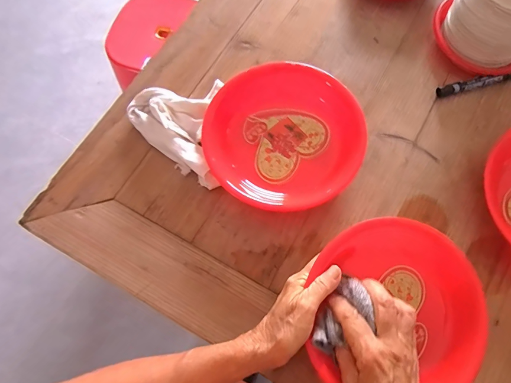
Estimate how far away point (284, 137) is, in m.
0.398
